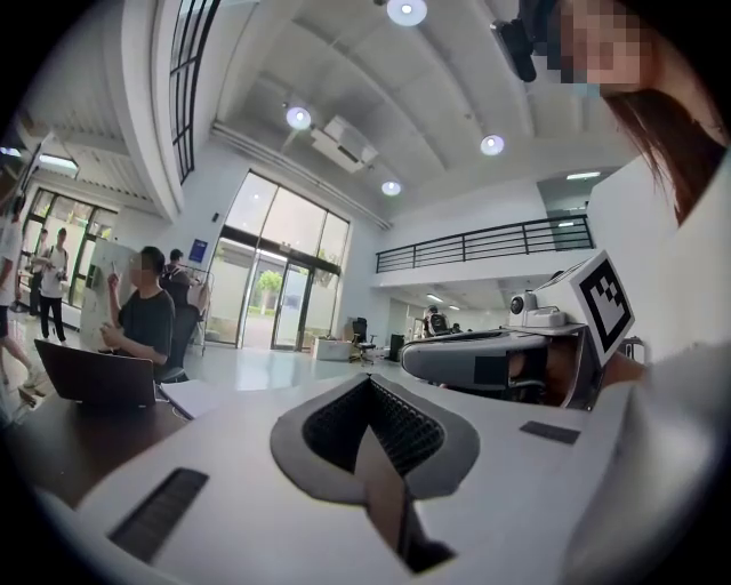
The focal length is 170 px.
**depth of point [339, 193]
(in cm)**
453.4 centimetres

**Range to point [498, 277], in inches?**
126.5 inches

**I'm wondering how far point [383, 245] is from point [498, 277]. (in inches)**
149.9 inches

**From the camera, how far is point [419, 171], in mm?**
4607 millimetres

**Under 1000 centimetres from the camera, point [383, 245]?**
yes

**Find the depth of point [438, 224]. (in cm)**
457.1 centimetres

